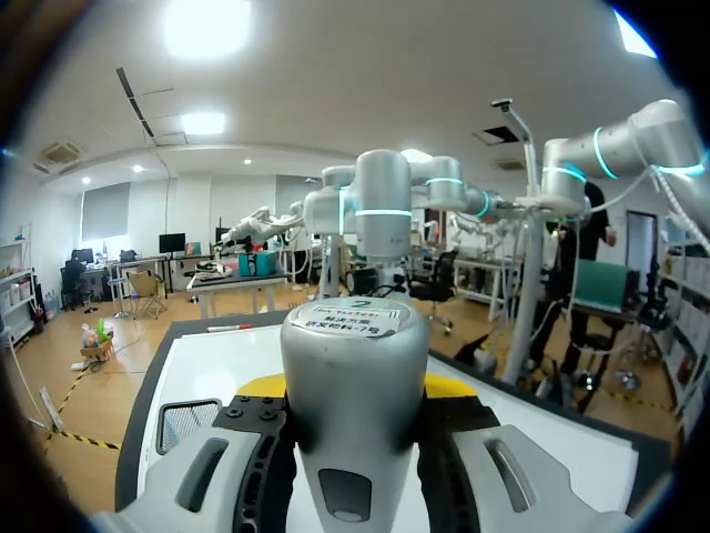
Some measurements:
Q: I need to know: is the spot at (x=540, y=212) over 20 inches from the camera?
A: yes
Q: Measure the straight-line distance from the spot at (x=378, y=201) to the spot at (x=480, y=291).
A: around 145.6 inches
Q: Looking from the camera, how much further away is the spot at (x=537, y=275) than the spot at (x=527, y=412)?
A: around 21.5 inches
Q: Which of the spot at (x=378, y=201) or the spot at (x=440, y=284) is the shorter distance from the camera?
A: the spot at (x=378, y=201)
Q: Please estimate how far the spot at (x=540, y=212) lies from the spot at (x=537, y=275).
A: around 10.8 inches
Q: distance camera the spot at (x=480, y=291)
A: around 137.6 inches
